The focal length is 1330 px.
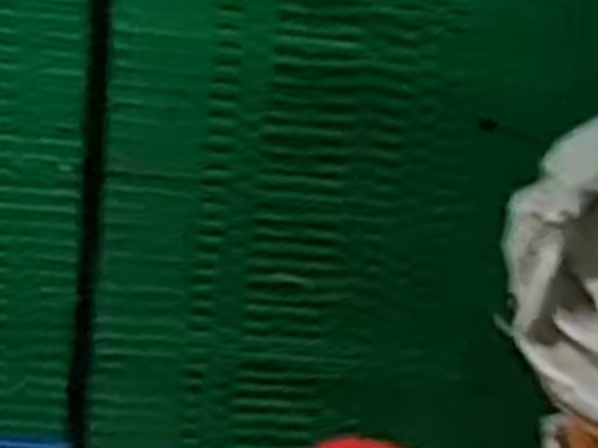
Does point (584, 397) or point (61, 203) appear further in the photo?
point (61, 203)

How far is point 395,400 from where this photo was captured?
207.3 cm

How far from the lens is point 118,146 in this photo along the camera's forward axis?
193.0 cm

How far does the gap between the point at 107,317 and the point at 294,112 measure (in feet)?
1.404

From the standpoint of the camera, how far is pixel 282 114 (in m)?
1.911

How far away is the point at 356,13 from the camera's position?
187.2 cm

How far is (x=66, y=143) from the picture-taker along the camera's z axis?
1934 mm

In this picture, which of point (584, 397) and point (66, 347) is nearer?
point (584, 397)

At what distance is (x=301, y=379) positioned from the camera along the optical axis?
2.079 m

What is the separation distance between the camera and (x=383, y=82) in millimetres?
1897

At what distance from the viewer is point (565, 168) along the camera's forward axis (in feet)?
5.477

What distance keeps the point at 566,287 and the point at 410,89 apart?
39.2cm

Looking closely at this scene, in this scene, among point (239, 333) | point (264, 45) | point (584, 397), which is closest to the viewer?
point (584, 397)

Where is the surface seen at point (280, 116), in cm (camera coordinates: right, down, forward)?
(-2.6, -15.4, 191.0)

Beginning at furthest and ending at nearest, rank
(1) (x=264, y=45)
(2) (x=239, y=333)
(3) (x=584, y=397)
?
(2) (x=239, y=333)
(1) (x=264, y=45)
(3) (x=584, y=397)

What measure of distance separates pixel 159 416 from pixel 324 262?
377 mm

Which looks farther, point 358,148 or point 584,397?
point 358,148

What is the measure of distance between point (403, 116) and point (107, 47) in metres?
0.428

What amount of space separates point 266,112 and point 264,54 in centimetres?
8.6

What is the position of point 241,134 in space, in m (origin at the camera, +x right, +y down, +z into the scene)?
(-0.081, -0.126, 1.875)

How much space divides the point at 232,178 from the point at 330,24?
26.0 cm

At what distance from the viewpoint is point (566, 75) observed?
6.004ft

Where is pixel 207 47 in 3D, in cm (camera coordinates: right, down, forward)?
(-12.6, -24.5, 185.1)
